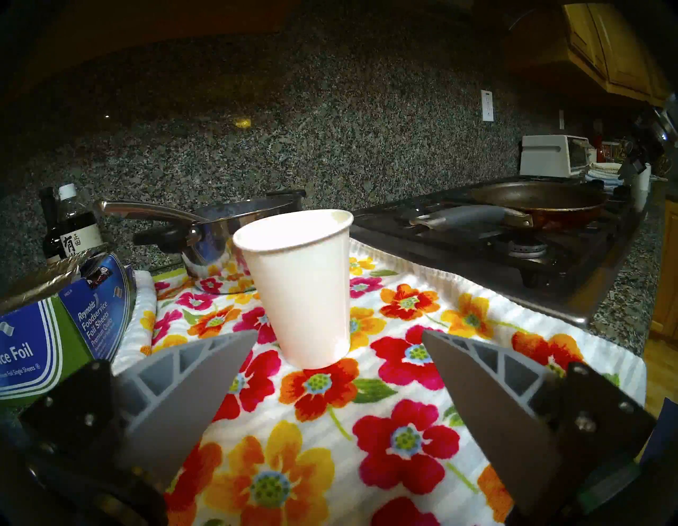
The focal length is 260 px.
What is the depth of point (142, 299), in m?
0.31
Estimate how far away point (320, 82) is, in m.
0.57
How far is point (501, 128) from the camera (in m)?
0.92
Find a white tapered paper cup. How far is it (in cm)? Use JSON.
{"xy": [299, 286], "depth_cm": 15.7}
